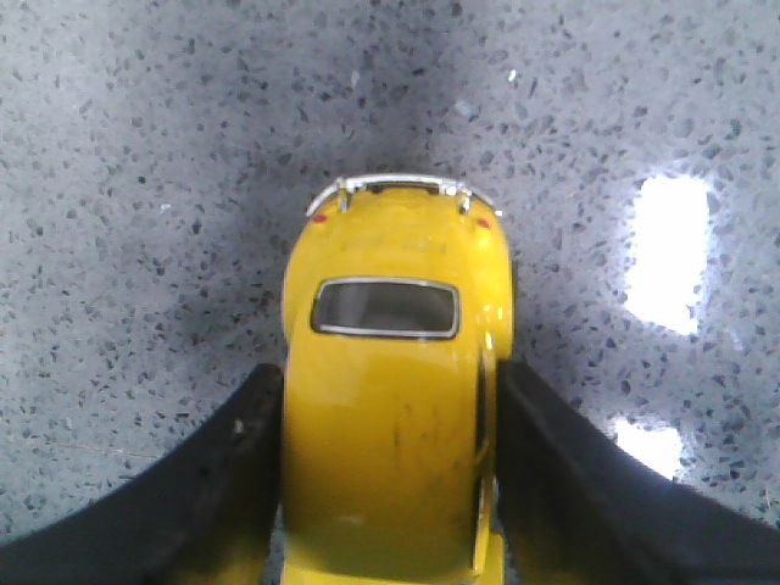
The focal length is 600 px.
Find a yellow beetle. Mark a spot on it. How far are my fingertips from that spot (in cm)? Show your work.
Where the fingertips would meet: pixel (388, 439), depth ≈ 11.6 cm
Yellow beetle: pixel (396, 307), depth ≈ 9.8 cm
Forward = object depth - fingertip depth = 9.8 - 11.6 = -1.8 cm
Right of the fingertips ≈ 0.1 cm
Down from the fingertips ≈ -2.7 cm
Straight-line distance = sqrt(forward^2 + right^2 + down^2) = sqrt((-1.8)^2 + 0.1^2 + (-2.7)^2) = 3.2 cm
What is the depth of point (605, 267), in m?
0.12
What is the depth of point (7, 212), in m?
0.15
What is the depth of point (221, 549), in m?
0.07
